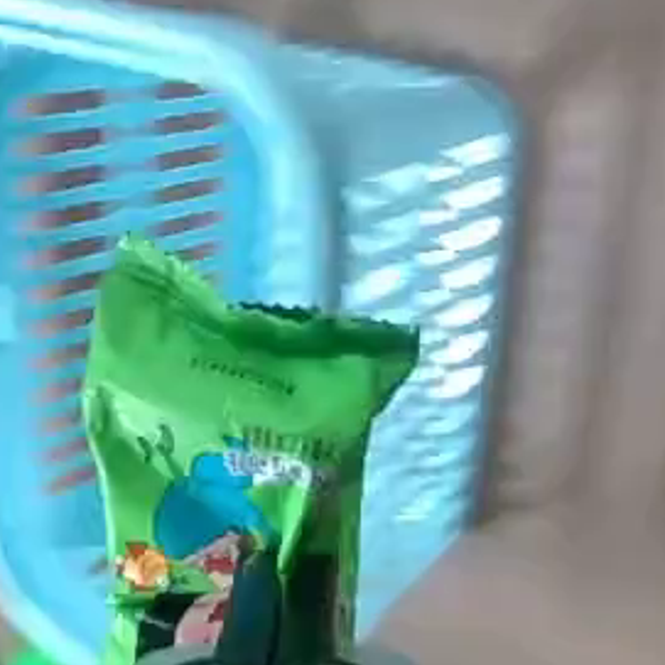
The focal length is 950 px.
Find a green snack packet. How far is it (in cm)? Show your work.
Pixel: (229, 413)
Edges: (99, 470), (358, 530)
Apparent span = √((358 - 99)² + (530 - 470)²) = 266 px
Real span ≈ 4.4 cm
Depth = focal length × real span / apparent span = 950 × 4.4 / 266 = 15.7 cm
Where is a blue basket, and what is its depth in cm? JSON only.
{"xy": [317, 175], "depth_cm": 28.3}
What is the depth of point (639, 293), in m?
0.42
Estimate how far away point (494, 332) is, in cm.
46.8
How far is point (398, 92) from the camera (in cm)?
37.1
